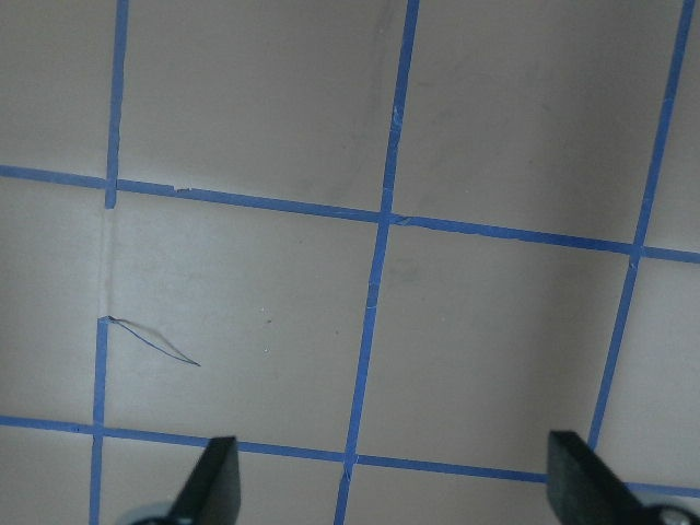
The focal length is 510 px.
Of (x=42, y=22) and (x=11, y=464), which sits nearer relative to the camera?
(x=42, y=22)

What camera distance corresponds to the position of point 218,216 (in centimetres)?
46.1

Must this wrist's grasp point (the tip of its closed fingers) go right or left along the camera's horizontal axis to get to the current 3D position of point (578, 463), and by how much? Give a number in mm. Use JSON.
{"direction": "right", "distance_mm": 44}

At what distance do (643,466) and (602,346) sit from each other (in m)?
0.140

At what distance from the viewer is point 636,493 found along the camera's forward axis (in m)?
0.520

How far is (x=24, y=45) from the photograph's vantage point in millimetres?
432

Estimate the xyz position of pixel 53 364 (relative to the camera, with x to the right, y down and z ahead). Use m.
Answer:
(-0.284, 0.097, 0.482)

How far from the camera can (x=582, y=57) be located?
44.4cm

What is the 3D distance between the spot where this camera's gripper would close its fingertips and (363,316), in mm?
321

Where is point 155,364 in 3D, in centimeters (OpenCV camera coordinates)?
(-18.7, 9.7, 48.4)

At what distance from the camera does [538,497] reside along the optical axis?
1.698 ft

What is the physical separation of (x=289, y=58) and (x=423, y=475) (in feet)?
1.364

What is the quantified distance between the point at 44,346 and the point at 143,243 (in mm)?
140

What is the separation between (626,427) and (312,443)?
0.313 m

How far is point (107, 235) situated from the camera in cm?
46.2

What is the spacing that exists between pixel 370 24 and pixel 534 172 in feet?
0.638

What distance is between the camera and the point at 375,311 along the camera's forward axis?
1.575ft

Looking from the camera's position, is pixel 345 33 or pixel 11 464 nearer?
pixel 345 33

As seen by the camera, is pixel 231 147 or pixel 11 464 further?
pixel 11 464

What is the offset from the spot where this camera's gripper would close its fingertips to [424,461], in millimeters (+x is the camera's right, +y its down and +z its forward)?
(61, 141, 348)

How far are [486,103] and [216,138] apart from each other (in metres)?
0.240

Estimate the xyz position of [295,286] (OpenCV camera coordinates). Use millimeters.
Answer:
(-53, 22, 474)

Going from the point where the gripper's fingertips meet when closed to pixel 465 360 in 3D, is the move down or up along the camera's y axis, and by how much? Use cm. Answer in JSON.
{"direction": "down", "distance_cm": 3.7}

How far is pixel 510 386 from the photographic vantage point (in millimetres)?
496

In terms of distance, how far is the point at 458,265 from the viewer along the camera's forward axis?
1.555ft
